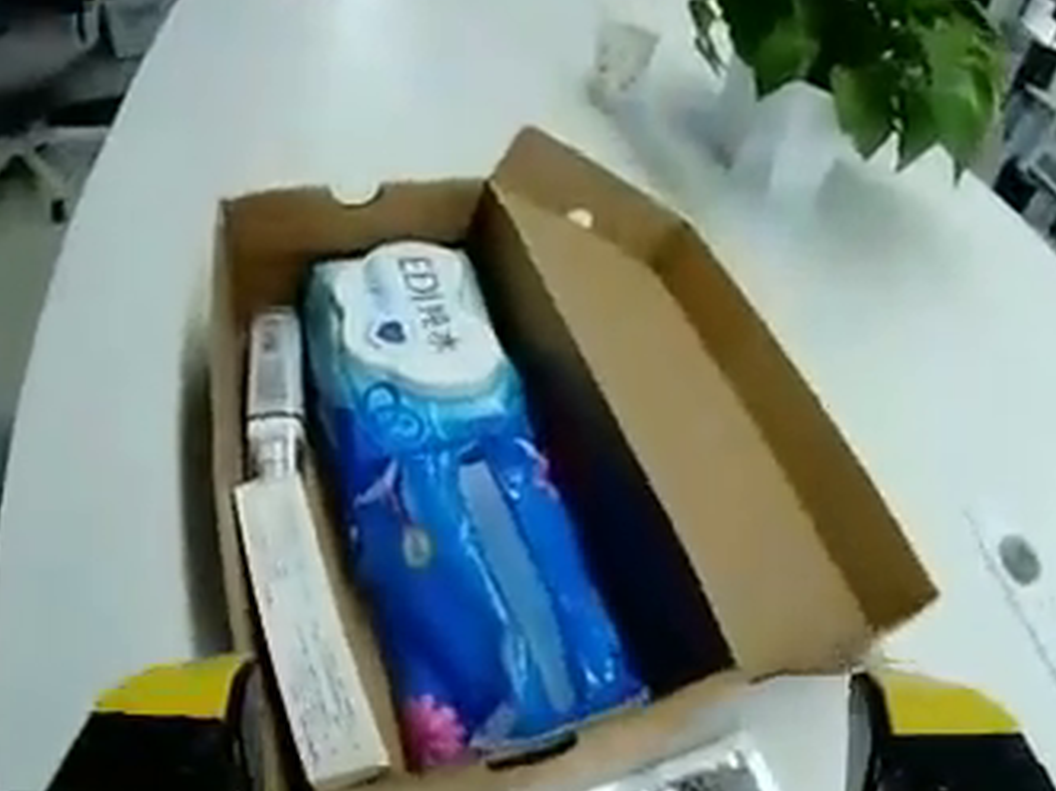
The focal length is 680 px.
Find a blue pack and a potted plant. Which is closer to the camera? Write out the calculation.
Blue pack: pixel (502, 649), depth ≈ 21.7 cm
Potted plant: pixel (827, 4), depth ≈ 48.8 cm
Compare the depths: 21.7 < 48.8
Closer: blue pack
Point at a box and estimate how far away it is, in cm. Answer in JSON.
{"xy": [751, 559], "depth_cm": 26.5}
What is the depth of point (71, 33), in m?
1.355
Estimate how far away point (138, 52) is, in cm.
185.2
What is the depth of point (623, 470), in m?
0.262
